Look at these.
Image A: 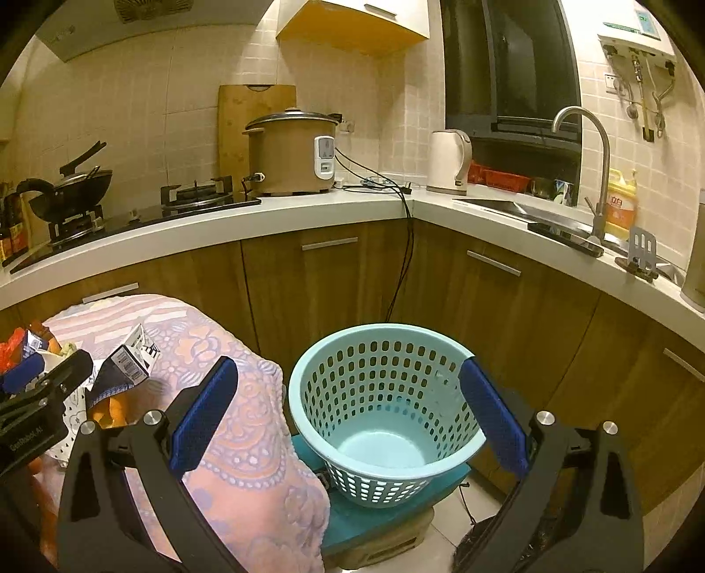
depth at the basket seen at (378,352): 44.6 cm
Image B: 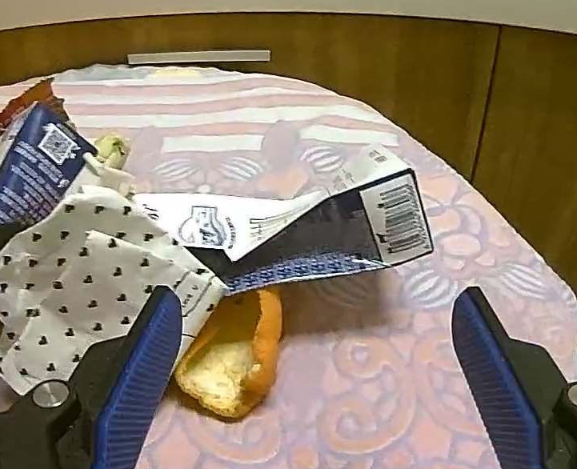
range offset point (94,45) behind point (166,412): 25.3 cm
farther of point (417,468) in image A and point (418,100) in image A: point (418,100) in image A
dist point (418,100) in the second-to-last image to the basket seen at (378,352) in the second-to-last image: 112.1 cm
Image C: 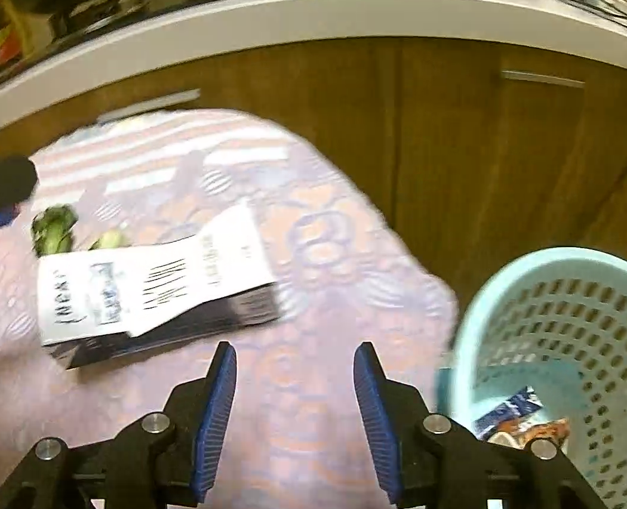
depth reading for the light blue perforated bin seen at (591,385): 31.3 cm
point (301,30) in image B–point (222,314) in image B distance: 32.5 cm
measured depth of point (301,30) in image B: 43.1 cm
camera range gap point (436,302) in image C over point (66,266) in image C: 5.4 cm
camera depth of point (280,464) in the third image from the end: 18.8 cm
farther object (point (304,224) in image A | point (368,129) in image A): point (368,129) in image A
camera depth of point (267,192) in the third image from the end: 67.6 cm
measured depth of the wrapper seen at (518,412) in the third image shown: 35.5 cm
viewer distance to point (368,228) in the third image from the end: 64.7 cm
